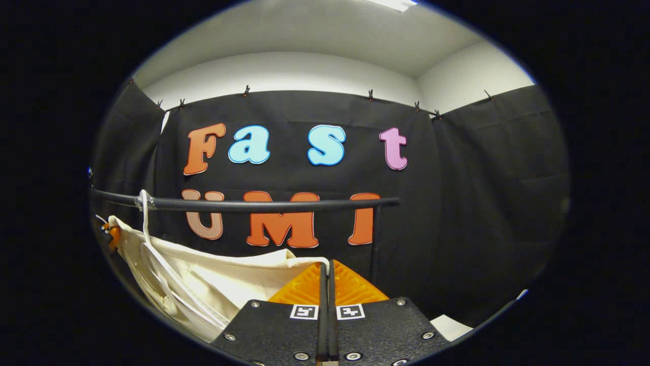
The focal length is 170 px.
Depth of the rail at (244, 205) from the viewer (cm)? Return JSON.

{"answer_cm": 19.4}

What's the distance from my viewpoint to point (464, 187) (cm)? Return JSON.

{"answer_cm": 73.1}

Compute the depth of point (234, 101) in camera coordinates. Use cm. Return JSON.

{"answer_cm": 77.0}

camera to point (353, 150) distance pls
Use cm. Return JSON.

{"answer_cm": 81.9}

